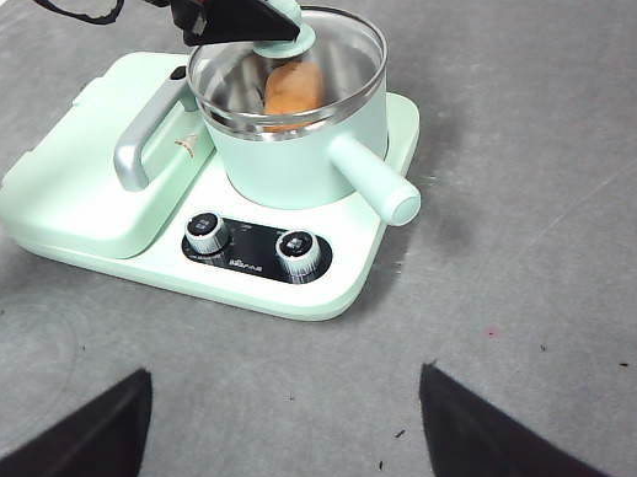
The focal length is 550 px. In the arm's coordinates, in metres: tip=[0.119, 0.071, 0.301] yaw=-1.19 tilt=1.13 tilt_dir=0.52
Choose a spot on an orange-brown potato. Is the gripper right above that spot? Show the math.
Orange-brown potato: at (294, 86)
Going straight down, the gripper lands: below the image
Error right in the image: about -0.026 m
Error up in the image: about 0.335 m
Image right, in the arm's axes = (cos(yaw), sin(yaw)) = (cos(-1.19), sin(-1.19)) = (0.372, -0.928)
Image up, in the arm's axes = (-sin(yaw), cos(yaw)) = (0.928, 0.372)
Move = error right * image right + error up * image up = -0.026 * (0.372, -0.928) + 0.335 * (0.928, 0.372) = (0.301, 0.149) m
New position = tip + move = (0.119, 0.071) + (0.301, 0.149) = (0.420, 0.220) m
Length of the move = sqrt(0.301^2 + 0.149^2) = 0.336 m
Lined up (within 0.02 m)? 0.336 >= 0.02, so no
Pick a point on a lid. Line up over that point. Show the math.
Lid: at (298, 52)
Going straight down, the gripper lands: below the image
Error right in the image: about -0.018 m
Error up in the image: about 0.343 m
Image right, in the arm's axes = (cos(yaw), sin(yaw)) = (cos(-1.19), sin(-1.19)) = (0.372, -0.928)
Image up, in the arm's axes = (-sin(yaw), cos(yaw)) = (0.928, 0.372)
Move = error right * image right + error up * image up = -0.018 * (0.372, -0.928) + 0.343 * (0.928, 0.372) = (0.312, 0.144) m
New position = tip + move = (0.119, 0.071) + (0.312, 0.144) = (0.431, 0.215) m
Length of the move = sqrt(0.312^2 + 0.144^2) = 0.344 m
Lined up before moving (within 0.02 m)? 0.344 >= 0.02, so no
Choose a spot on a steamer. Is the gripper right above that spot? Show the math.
Steamer: at (292, 144)
Going straight down, the gripper lands: below the image
Error right in the image: about -0.032 m
Error up in the image: about 0.282 m
Image right, in the arm's axes = (cos(yaw), sin(yaw)) = (cos(-1.19), sin(-1.19)) = (0.372, -0.928)
Image up, in the arm's axes = (-sin(yaw), cos(yaw)) = (0.928, 0.372)
Move = error right * image right + error up * image up = -0.032 * (0.372, -0.928) + 0.282 * (0.928, 0.372) = (0.250, 0.135) m
New position = tip + move = (0.119, 0.071) + (0.250, 0.135) = (0.369, 0.206) m
Length of the move = sqrt(0.250^2 + 0.135^2) = 0.284 m
Lined up (within 0.02 m)? 0.284 >= 0.02, so no
